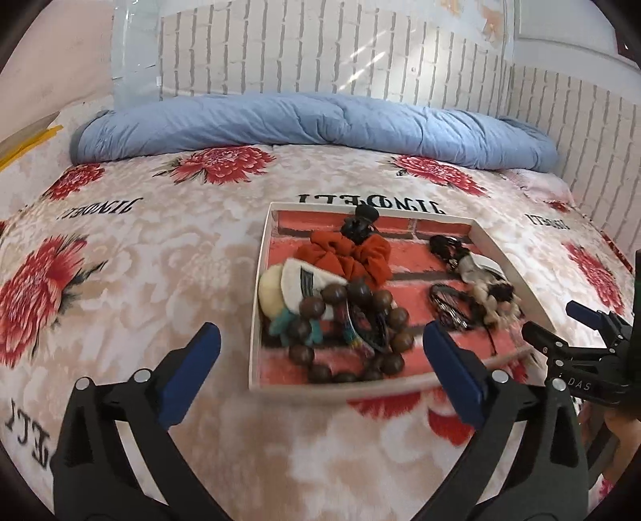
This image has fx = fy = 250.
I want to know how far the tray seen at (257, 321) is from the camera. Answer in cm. 18.6
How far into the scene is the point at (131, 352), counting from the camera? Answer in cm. 16.4
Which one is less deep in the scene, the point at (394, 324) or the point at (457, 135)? point at (394, 324)
